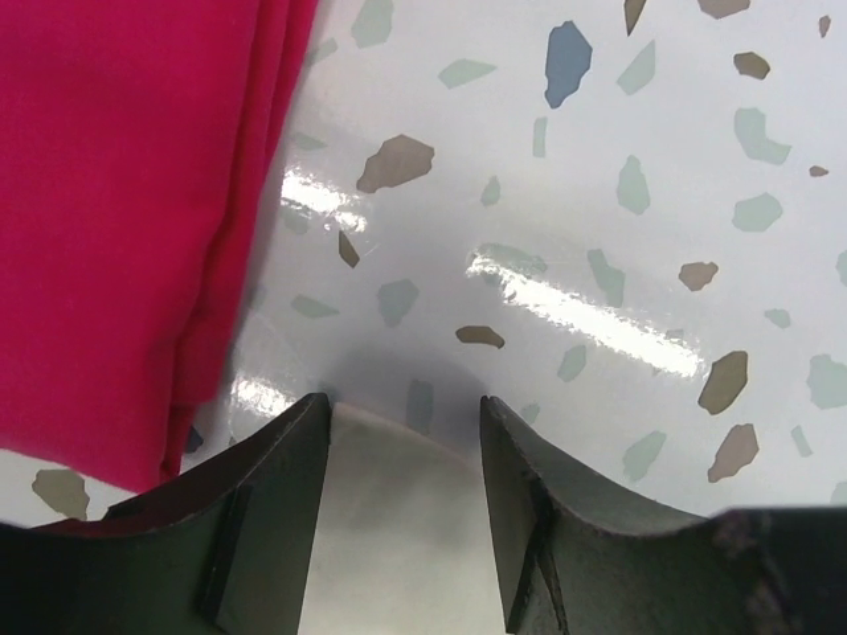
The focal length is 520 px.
Q1. Can you confirm the jaws are lined up with the cloth located at [142, 109] to within 0.04 metres?
A. Yes
B. No
A1. B. No

Q2. How far forward along the tool axis does the cloth located at [142, 109] sit relative to the gripper's fingertips?
A. 0.020 metres
B. 0.038 metres
C. 0.011 metres
D. 0.006 metres
A2. B. 0.038 metres

